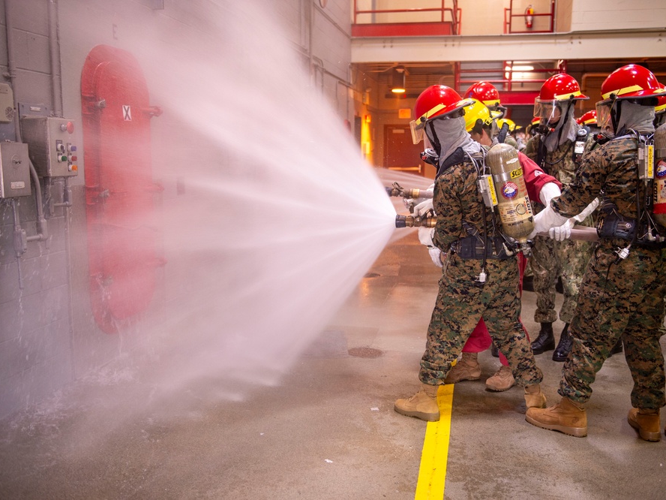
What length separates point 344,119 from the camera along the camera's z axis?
43.0 feet

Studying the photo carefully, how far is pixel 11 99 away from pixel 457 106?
109 inches

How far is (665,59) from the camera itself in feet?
45.7

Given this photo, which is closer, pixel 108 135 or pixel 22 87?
pixel 22 87

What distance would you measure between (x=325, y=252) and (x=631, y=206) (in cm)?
686

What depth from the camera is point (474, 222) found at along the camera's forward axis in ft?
12.1

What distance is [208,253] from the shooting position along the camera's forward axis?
6.56m

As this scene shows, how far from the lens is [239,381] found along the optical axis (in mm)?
4641

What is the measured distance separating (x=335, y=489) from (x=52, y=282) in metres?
2.55

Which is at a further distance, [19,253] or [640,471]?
[19,253]

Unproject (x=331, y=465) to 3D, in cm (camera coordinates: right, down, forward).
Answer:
(-1, 125, 337)

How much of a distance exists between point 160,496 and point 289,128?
667cm

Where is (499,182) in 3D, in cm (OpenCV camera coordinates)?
(100, -40, 344)

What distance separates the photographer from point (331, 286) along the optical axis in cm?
832

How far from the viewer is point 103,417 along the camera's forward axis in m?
3.98

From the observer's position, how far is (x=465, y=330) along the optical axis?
381 centimetres

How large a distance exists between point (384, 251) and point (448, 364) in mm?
7441

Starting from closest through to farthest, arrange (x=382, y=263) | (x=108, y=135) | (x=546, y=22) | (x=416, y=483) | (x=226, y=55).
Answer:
(x=416, y=483)
(x=108, y=135)
(x=226, y=55)
(x=382, y=263)
(x=546, y=22)

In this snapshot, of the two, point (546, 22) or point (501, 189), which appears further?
point (546, 22)

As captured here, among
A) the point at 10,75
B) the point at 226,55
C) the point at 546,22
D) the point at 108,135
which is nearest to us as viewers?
the point at 10,75

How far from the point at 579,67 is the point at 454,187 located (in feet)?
45.3

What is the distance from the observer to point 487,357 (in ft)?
17.2

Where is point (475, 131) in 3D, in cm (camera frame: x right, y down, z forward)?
(113, -94, 459)
